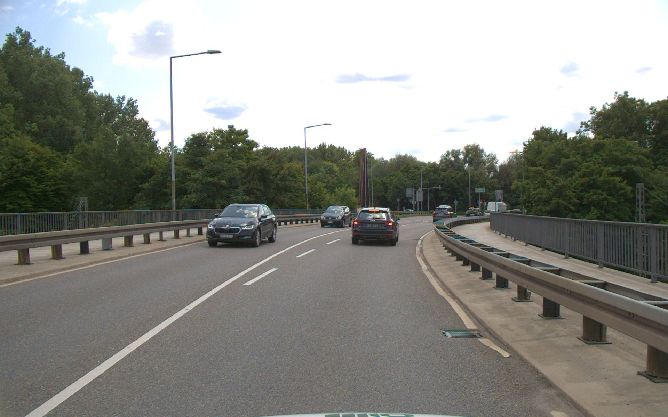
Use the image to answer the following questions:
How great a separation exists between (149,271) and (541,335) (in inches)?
349

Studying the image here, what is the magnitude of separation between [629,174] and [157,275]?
219 ft

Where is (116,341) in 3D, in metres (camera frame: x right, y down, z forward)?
(-2.47, 1.44, 6.20)

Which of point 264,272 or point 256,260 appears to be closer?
point 264,272

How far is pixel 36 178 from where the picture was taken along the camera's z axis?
56278 mm

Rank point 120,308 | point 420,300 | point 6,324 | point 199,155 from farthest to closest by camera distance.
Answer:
1. point 199,155
2. point 420,300
3. point 120,308
4. point 6,324

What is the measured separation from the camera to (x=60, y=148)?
7014 centimetres

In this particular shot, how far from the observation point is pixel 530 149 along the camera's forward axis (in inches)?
2954

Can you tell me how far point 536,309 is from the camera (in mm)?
7884

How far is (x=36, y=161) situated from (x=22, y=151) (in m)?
5.18

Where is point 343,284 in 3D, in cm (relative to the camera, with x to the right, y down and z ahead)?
(7, 148, 1105)

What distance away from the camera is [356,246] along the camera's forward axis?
21.0 m

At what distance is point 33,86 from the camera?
71.4m

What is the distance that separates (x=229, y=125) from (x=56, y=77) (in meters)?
33.4

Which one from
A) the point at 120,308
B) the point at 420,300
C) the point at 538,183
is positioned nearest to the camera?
the point at 120,308

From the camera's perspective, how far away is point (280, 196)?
52219mm

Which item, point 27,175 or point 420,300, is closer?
point 420,300

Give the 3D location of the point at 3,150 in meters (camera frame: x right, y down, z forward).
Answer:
(-32.04, -4.95, 53.59)

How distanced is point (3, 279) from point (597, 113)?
82.1 meters

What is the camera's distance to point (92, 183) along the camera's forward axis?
57232 mm

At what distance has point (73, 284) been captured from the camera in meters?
10.5

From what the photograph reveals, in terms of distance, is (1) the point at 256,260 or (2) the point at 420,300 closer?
(2) the point at 420,300

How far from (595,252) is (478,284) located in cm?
402
